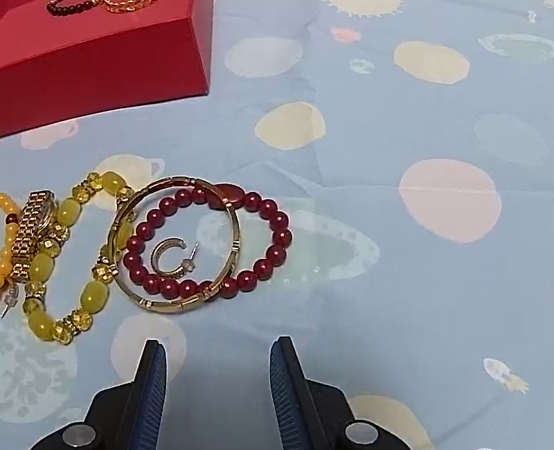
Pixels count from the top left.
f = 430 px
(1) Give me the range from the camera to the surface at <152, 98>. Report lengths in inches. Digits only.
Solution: 8.9
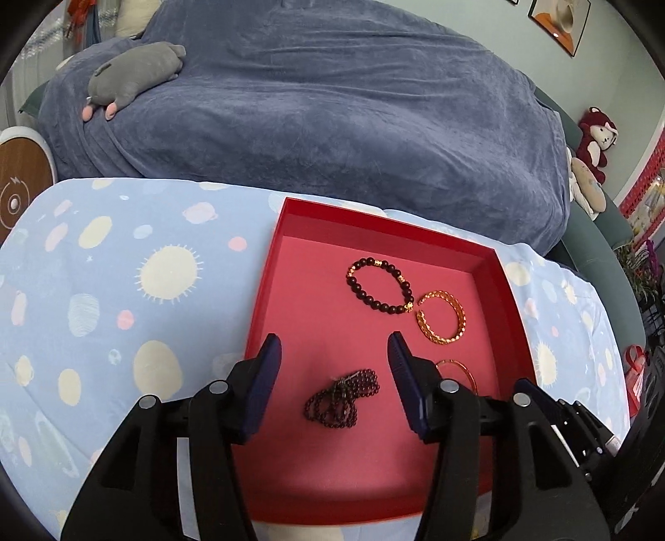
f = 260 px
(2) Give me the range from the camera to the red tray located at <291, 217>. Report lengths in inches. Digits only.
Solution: 9.2
